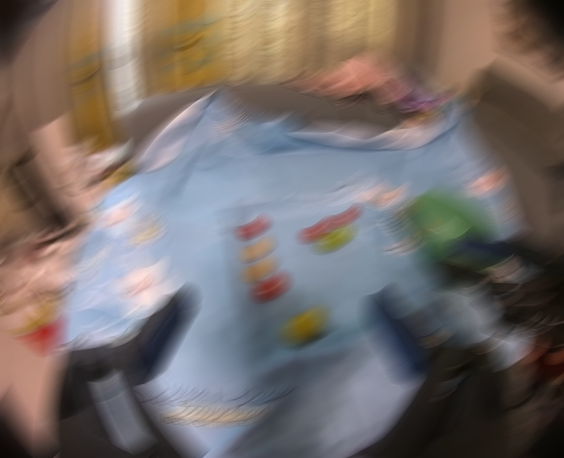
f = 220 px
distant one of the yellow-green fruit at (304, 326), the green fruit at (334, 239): The green fruit
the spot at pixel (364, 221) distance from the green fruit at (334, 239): 4.0in
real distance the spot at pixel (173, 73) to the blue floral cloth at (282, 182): 34.1in
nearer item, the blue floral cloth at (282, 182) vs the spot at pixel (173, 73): The blue floral cloth at (282, 182)
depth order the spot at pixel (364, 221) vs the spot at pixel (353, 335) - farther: The spot at pixel (364, 221)
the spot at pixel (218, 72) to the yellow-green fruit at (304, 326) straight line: 43.3in
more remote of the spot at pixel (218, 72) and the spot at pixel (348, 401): The spot at pixel (218, 72)
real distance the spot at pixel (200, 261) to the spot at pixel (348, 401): 10.8in
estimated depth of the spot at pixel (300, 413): 6.2in
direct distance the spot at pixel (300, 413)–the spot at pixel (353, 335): 4.3in
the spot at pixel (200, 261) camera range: 12.1in
